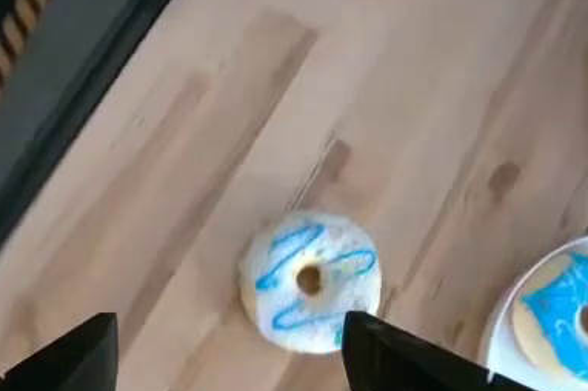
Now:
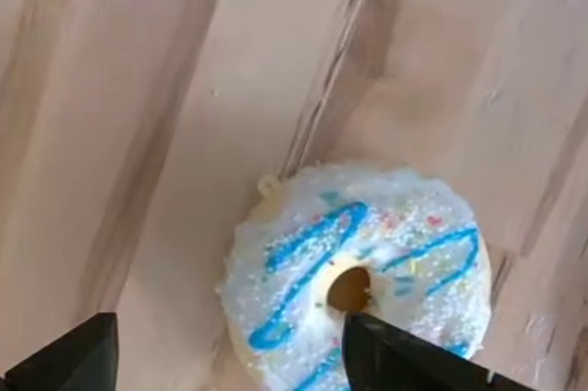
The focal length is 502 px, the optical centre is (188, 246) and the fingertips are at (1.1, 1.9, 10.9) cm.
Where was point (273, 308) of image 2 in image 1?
[270, 268]
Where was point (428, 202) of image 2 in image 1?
[353, 232]
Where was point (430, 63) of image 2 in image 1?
[361, 180]
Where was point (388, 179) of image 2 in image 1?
[336, 218]
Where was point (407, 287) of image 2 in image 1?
[339, 275]
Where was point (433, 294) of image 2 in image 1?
[350, 280]
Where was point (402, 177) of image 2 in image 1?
[342, 219]
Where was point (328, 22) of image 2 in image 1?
[314, 149]
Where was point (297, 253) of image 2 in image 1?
[287, 242]
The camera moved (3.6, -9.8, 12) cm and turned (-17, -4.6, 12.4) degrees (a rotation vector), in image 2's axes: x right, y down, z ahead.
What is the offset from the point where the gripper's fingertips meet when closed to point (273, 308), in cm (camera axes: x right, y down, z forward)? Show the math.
Same point in image 1: (270, 268)
Lens distortion: small
Corrected for the turn = (270, 268) rotated by (17, 4.6, -12.4) degrees = (302, 92)
Disparity in y = 92 - 308 = -216 px
Pixels from centre = 92 - 246 = -154 px
Depth = (focal length * move down - pixels from centre * move ahead) / disparity = (502 * (-9.8) - (-154) * 12) / (-216) = (-4919.6 - (-1848)) / (-216) = -3071.6 / (-216) = 14.2 cm
Right of the camera = (x - centre x) * depth / focal length = (273 - 188) * 14.2 / 502 = 2.4 cm
Down from the camera = (y - centre y) * depth / focal length = (308 - 246) * 14.2 / 502 = 1.8 cm
Offset = (right, down, depth) - fingertips = (2.4, 1.8, 14.2) - (1.1, 1.9, 10.9) = (1.3, -0.1, 3.3) cm
Between the fingers? no
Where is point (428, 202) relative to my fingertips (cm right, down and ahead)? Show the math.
Same point in image 1: (353, 232)
Lens distortion: small
Corrected for the turn = (353, 232) rotated by (17, 4.6, -12.4) degrees = (387, 31)
Disparity in y = 31 - 202 = -171 px
Pixels from centre = 31 - 246 = -215 px
Depth = (focal length * move down - pixels from centre * move ahead) / disparity = (502 * (-9.8) - (-215) * 12) / (-171) = (-4919.6 - (-2580)) / (-171) = -2339.6 / (-171) = 13.7 cm
Right of the camera = (x - centre x) * depth / focal length = (428 - 188) * 13.7 / 502 = 6.5 cm
Down from the camera = (y - centre y) * depth / focal length = (202 - 246) * 13.7 / 502 = -1.2 cm
Offset = (right, down, depth) - fingertips = (6.5, -1.2, 13.7) - (1.1, 1.9, 10.9) = (5.4, -3.1, 2.8) cm
Between the fingers? no
